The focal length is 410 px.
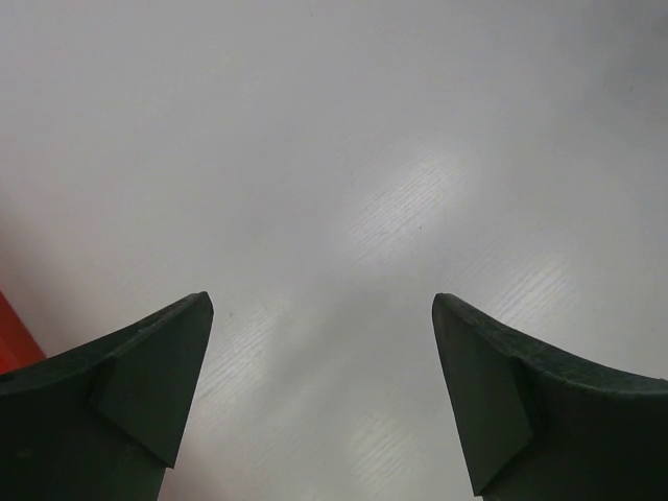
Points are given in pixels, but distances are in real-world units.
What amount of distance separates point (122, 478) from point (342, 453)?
0.246 m

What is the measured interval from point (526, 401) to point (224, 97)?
345 millimetres

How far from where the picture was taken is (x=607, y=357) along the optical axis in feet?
1.091

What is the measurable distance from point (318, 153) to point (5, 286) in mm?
269

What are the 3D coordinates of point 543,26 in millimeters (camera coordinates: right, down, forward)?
(194, -216, 380)

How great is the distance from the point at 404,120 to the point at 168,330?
30.0 cm

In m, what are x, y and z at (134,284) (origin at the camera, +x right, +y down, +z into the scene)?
(-0.160, 0.022, 0.321)

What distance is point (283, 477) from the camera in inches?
11.97

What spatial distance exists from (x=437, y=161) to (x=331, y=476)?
268 mm

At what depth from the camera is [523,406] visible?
80mm

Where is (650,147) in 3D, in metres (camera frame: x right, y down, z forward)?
(0.284, -0.098, 0.366)

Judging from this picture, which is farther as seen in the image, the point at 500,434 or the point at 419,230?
the point at 419,230

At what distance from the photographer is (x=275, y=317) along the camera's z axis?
12.73 inches

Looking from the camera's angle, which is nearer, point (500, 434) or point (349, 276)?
point (500, 434)

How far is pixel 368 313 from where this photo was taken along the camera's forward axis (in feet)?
1.076

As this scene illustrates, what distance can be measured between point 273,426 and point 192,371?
7.82 inches

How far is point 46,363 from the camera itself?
0.278 ft

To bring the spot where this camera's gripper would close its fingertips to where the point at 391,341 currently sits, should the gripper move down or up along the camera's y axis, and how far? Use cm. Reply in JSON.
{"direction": "down", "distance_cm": 5.2}

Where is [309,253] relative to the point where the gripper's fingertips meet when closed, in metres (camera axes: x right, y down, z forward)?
(-0.017, -0.019, 0.184)

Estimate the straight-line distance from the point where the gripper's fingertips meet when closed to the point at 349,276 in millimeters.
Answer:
183

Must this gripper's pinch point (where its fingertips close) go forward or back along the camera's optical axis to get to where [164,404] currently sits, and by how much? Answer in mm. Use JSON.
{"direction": "back", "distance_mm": 38}

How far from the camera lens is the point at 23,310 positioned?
31.3 cm

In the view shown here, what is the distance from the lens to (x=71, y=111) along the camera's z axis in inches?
13.41

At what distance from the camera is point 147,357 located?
0.102 meters
